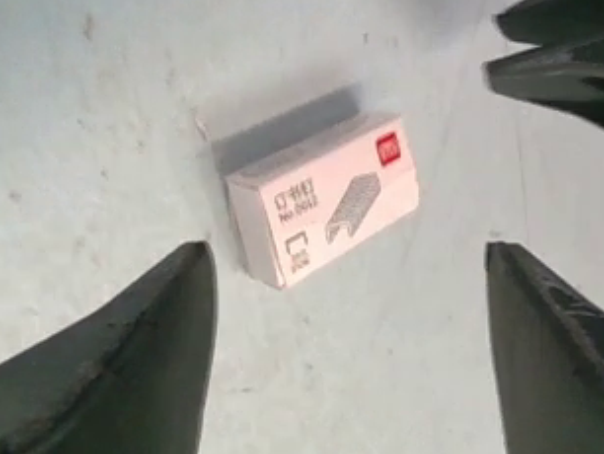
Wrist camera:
For a 3 inches opening, is the little white-and-red box narrow enough? Yes or no?

Yes.

